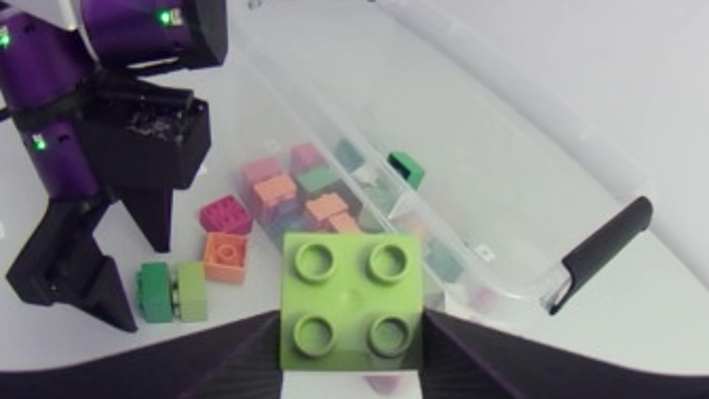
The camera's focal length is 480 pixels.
Sweeping the black handle away from the loose bricks means moving it which way in the image, left or right?
Right.
Does nudging the lime green brick located at (351, 305) toward the left edge of the picture mean closing in on the loose bricks sideways?
Yes.
Would pulling the black handle toward the lime green brick located at (351, 305) mean dragging it to the right in the image?
No.
Would a camera move just long enough to touch the loose bricks be too short to touch the lime green brick located at (351, 305)?
No.
Suppose we store range-from-camera for the lime green brick located at (351, 305) and the black handle. Which gets the maximum of the two ranges, the black handle or the lime green brick located at (351, 305)?
The black handle.
